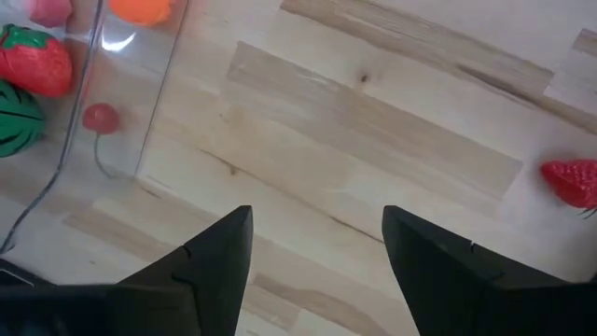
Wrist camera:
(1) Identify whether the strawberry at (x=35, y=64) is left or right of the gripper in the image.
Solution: Left.
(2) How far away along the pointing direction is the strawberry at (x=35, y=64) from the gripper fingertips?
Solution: Roughly 11.9 cm.
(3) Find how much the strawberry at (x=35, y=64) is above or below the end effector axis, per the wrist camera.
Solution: Up: 4.9 cm.
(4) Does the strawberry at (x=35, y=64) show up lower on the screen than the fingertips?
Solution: No.
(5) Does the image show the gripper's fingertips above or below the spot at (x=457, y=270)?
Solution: Above.
